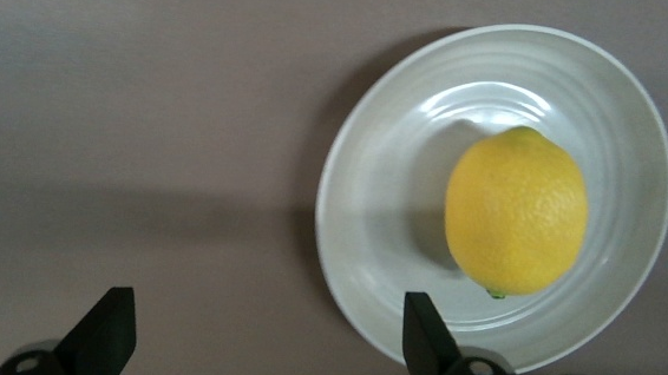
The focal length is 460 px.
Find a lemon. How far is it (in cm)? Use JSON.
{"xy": [516, 205], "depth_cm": 18.3}
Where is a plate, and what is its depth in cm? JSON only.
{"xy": [482, 81], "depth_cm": 24.7}
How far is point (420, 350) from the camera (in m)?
0.129
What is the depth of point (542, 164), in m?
0.185
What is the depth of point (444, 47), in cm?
22.3
